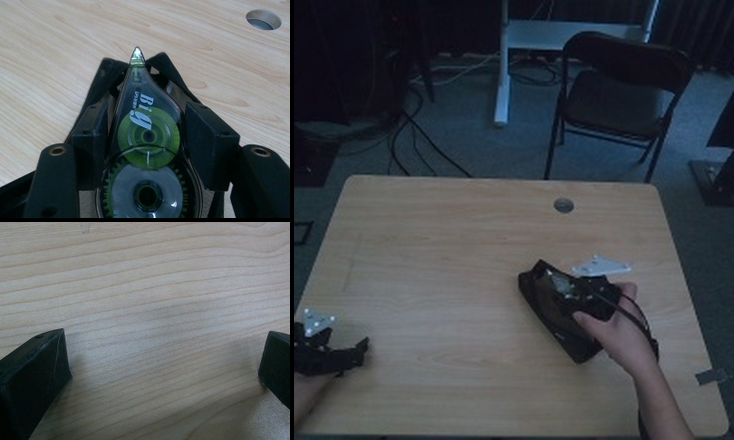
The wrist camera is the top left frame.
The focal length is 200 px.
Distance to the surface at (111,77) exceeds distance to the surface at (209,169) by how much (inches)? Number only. 3.5
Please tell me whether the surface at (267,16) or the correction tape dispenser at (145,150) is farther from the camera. surface at (267,16)
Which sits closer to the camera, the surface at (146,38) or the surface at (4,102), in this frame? surface at (4,102)
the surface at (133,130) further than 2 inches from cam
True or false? True
